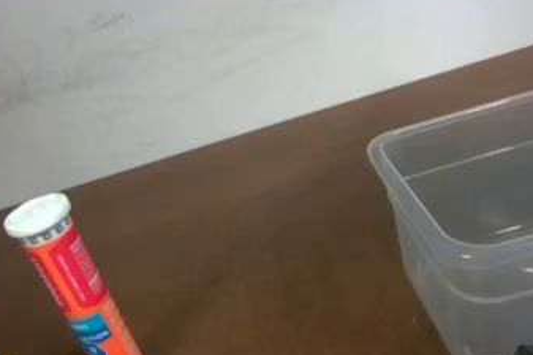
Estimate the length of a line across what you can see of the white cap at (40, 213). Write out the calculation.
True size ≈ 3.3 cm
Opposite edges: (7, 230), (68, 200)
Apparent size = √((68 − 7)² + (230 − 200)²) = 68 px
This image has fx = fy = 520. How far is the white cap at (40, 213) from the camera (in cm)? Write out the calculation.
Depth = focal length × true size ÷ apparent size = 520 × 3.3 ÷ 68 = 25.2 cm
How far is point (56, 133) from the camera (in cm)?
60.2
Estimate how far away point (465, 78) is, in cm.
60.8
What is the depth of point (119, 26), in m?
0.56
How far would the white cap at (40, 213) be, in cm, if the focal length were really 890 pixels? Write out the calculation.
Depth = focal length × true size ÷ apparent size = 890 × 3.3 ÷ 68 = 43.2 cm
